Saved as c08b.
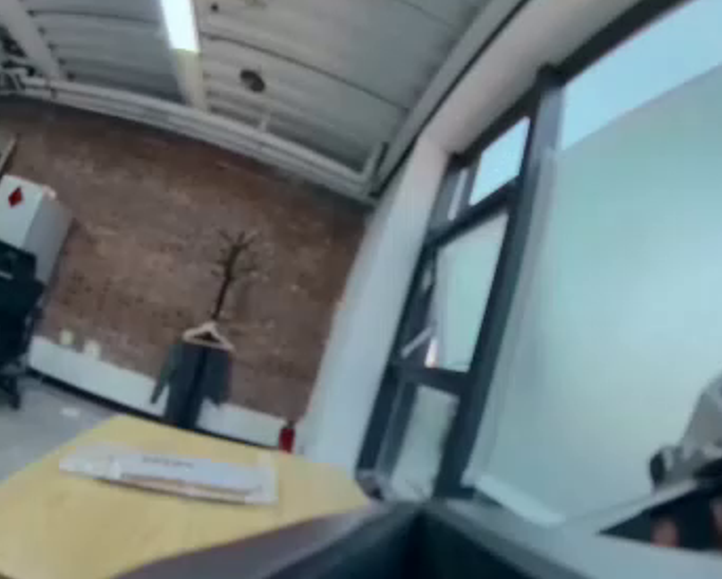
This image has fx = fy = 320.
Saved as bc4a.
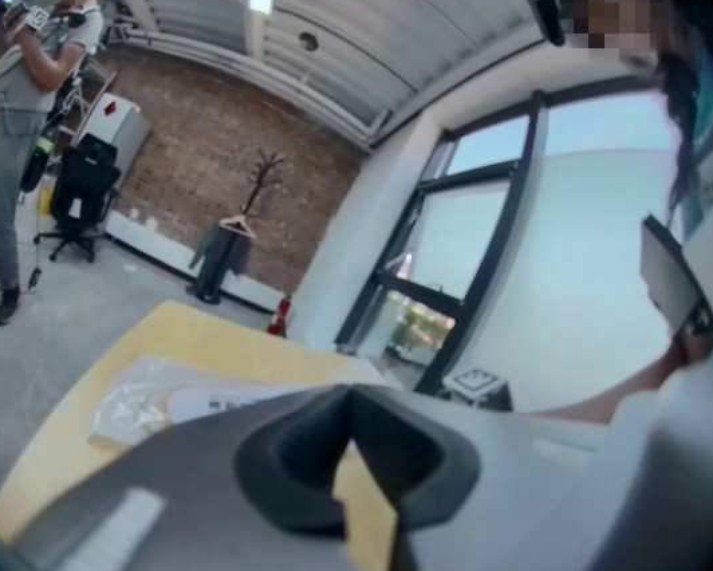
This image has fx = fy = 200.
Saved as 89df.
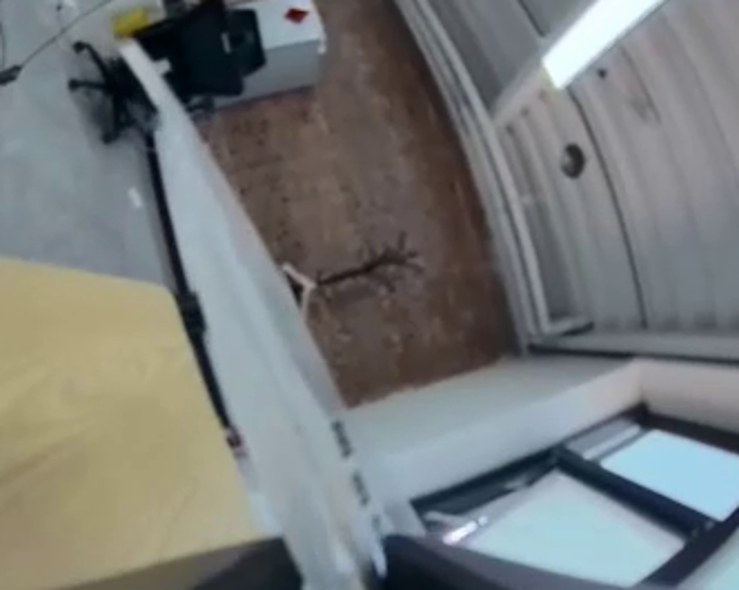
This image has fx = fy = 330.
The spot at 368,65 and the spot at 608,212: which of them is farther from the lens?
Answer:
The spot at 368,65
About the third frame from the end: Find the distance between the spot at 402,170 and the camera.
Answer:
Approx. 2.38 metres
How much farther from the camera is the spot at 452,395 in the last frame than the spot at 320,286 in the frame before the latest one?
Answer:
0.36 metres
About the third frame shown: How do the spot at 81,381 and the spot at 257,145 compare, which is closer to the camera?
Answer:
The spot at 81,381
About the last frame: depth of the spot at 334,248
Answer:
Approx. 2.57 metres
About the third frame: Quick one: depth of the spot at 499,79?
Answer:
Approx. 2.62 metres
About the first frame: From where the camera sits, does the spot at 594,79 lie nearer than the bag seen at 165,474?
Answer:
No
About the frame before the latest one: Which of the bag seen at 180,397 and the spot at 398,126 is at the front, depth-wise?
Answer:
The bag seen at 180,397
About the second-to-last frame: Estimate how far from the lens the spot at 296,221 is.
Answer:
Approx. 2.33 metres
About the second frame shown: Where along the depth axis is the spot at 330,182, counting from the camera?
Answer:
Approx. 2.37 metres
